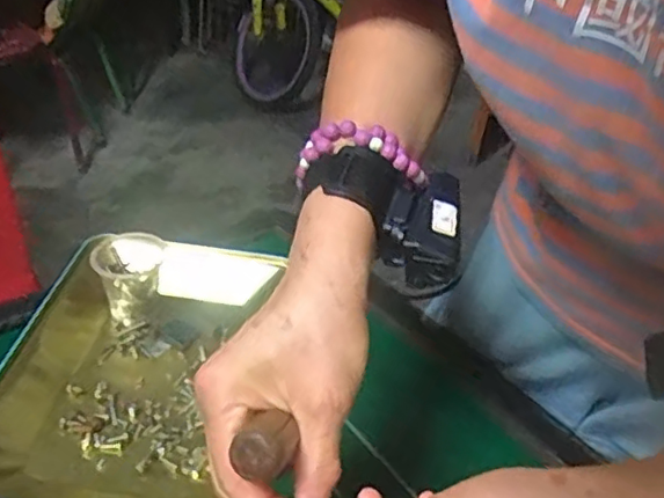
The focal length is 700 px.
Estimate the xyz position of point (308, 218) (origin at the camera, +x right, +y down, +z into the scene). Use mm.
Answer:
(-13, -17, 376)

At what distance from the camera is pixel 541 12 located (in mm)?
295

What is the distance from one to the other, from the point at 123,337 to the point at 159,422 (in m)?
0.10

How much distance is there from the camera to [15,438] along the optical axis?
0.51 metres

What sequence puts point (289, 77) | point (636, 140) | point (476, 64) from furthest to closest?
point (289, 77) → point (476, 64) → point (636, 140)

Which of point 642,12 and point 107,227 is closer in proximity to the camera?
point 642,12

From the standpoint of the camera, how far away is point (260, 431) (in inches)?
12.17

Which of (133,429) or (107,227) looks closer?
(133,429)

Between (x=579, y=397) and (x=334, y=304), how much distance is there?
331 mm

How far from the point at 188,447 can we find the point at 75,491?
0.275ft

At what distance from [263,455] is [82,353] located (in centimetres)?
34.2

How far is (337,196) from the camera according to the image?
37.4 cm

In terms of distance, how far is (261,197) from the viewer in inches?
89.63

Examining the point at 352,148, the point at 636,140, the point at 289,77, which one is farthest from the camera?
the point at 289,77

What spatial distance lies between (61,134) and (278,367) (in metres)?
2.05

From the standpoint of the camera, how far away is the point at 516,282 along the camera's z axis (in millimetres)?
547

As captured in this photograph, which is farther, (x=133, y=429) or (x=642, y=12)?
(x=133, y=429)

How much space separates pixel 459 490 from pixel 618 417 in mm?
306

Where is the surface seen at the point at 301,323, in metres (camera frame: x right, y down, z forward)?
(-0.015, 0.036, 0.337)

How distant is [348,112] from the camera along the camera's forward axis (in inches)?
16.35

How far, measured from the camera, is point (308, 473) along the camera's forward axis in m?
0.33

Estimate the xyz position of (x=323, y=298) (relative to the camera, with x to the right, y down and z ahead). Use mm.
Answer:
(-4, 24, 343)

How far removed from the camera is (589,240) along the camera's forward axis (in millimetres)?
444
